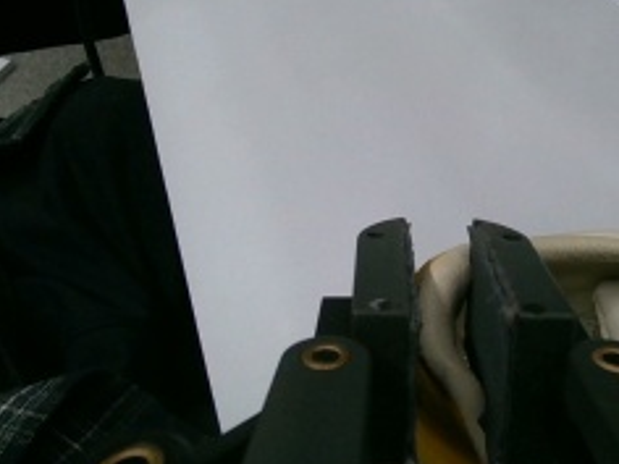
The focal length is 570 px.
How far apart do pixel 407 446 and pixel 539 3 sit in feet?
0.793

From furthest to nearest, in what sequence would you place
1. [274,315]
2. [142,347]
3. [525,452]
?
1. [142,347]
2. [274,315]
3. [525,452]

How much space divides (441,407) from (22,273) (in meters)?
0.291

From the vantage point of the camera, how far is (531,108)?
0.717ft

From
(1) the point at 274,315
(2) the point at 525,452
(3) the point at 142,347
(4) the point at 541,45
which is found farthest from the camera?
(3) the point at 142,347

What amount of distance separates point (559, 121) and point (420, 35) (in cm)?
8.5

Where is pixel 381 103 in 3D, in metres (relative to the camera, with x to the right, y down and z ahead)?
(0.032, -0.055, 0.243)

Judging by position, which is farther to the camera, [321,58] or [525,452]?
[321,58]

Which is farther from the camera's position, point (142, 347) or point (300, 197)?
point (142, 347)

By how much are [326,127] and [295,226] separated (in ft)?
0.169

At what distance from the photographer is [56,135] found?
1.165 ft

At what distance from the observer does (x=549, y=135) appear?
20.9 cm

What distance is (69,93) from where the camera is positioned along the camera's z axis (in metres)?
0.376

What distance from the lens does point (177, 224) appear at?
9.19 inches

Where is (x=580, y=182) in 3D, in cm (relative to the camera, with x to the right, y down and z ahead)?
(9.7, -1.8, 19.4)

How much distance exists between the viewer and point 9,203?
342 millimetres

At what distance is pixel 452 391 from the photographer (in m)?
0.084

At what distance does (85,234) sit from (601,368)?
0.312m

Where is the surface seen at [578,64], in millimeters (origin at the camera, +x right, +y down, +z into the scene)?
(113, -70, 225)

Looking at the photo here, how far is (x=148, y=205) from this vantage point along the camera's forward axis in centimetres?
34.0

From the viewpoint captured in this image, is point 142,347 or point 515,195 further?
point 142,347

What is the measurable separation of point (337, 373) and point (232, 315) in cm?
13.9

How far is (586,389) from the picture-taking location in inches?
2.34
